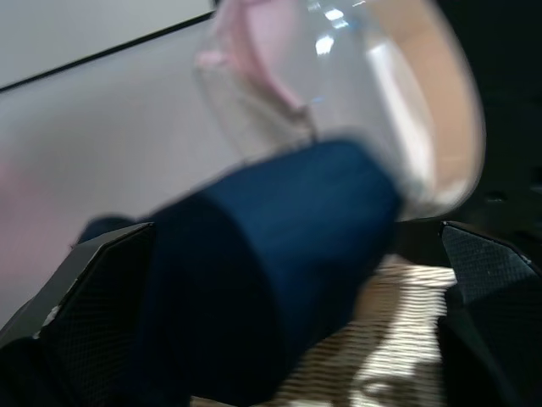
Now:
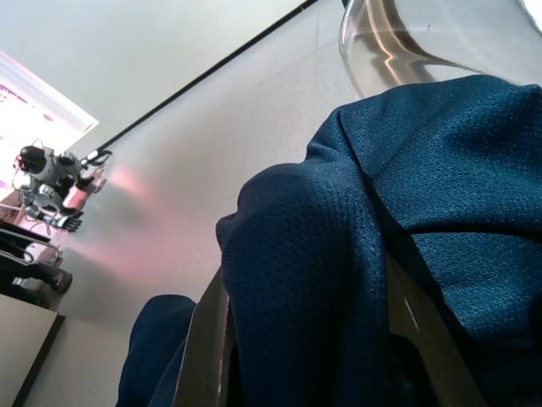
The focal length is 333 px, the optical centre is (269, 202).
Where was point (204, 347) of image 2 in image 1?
on the gripper
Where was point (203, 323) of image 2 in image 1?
on the gripper
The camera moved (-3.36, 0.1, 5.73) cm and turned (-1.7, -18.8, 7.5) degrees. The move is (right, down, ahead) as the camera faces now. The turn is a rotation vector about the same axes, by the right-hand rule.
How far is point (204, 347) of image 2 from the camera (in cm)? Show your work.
Match in image 1: it moves with the camera, so can't triangulate
Depth by eye ~ 7.0 cm
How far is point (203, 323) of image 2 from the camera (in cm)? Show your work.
Match in image 1: it moves with the camera, so can't triangulate
Depth by eye ~ 7.5 cm
